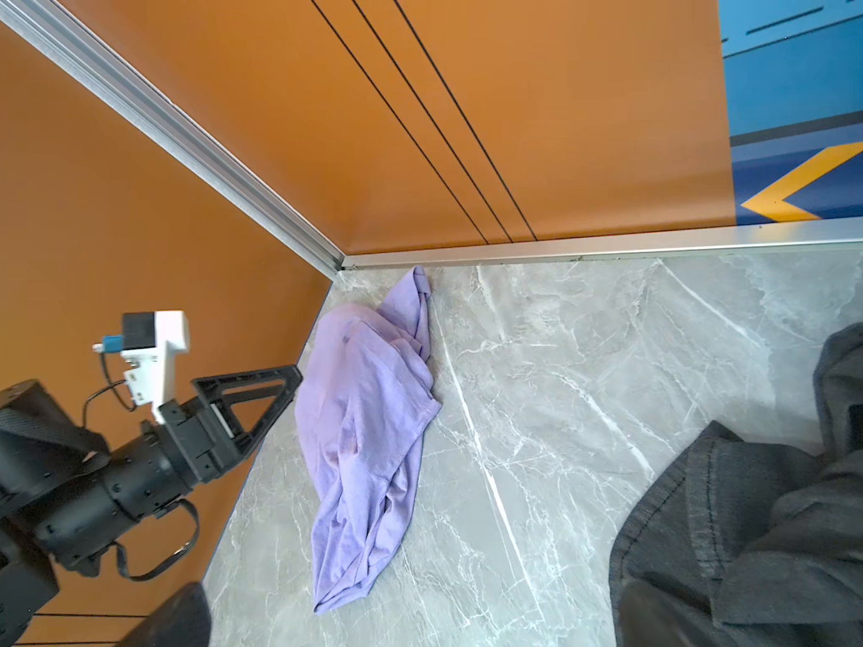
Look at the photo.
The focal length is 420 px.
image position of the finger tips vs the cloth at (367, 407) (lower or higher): Lower
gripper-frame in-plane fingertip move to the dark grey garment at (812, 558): Right by 18.8 centimetres, down by 7.6 centimetres
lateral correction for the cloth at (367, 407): Left
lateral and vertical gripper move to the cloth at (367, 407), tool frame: Left by 4.9 centimetres, down by 17.4 centimetres
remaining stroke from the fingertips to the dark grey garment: 7.3 centimetres
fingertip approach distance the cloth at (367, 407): 35.3 centimetres
